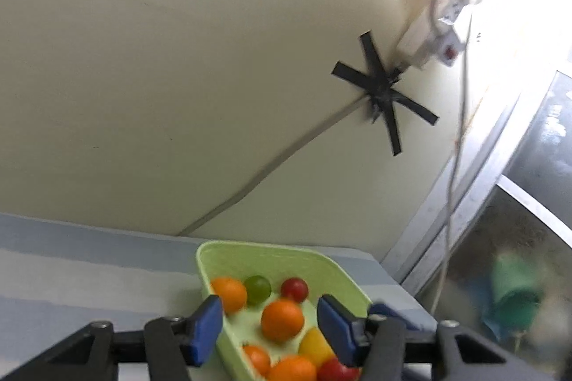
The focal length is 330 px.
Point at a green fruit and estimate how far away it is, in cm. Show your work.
Location: (258, 286)
Edge pixels: (255, 275), (260, 302)
Size in the image = sqrt((260 - 255)^2 + (302 - 275)^2) = 27 px
Real size: about 2.7 cm
Distance from the camera = focal length * real size / size in the image = 330 * 2.7 / 27 = 33.0 cm
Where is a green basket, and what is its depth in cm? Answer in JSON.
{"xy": [238, 260], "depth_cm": 31.8}
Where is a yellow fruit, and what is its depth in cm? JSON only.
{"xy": [314, 348], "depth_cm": 24.3}
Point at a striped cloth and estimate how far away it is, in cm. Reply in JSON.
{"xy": [2, 286], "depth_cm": 19.4}
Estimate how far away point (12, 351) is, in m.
0.158
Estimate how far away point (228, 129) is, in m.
0.340
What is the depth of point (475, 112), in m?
0.507
